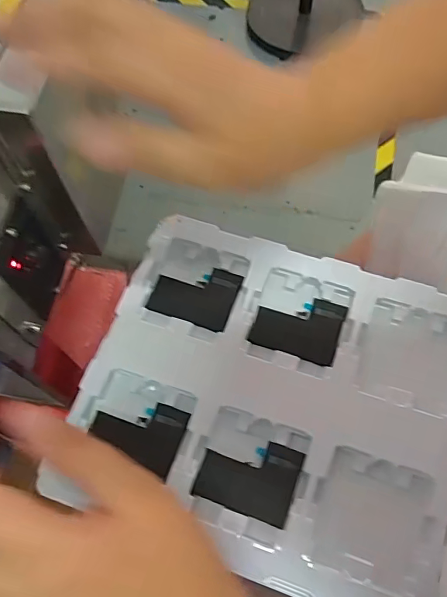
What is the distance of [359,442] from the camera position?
0.365m

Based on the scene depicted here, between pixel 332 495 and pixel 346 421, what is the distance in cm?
6.0

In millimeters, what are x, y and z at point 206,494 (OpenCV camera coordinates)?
(-14, 158, 357)

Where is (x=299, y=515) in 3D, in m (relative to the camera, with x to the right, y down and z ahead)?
(0.059, 0.170, 0.346)

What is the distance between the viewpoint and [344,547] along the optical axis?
33.6 cm

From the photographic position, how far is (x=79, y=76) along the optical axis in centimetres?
20.2

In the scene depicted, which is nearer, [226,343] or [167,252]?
[226,343]

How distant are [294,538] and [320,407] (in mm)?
104

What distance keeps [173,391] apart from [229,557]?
5.44 inches

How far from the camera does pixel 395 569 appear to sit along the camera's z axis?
327 mm

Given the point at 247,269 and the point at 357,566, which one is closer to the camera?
the point at 357,566

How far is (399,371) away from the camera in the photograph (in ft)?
1.307

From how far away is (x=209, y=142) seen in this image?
21.7 centimetres

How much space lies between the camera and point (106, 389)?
1.312 feet

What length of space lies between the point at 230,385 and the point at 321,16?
1.365 meters

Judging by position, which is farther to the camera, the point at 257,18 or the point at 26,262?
the point at 257,18

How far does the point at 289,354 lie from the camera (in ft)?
1.341

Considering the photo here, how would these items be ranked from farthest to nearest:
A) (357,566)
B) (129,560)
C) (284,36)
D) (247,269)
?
(284,36)
(247,269)
(357,566)
(129,560)

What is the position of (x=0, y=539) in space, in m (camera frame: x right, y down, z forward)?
(-0.075, 0.082, 0.150)

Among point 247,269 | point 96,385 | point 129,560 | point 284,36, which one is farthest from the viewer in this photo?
point 284,36

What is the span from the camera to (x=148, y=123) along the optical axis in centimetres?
21.2

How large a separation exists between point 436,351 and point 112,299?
77.9 centimetres

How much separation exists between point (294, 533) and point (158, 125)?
0.969 ft
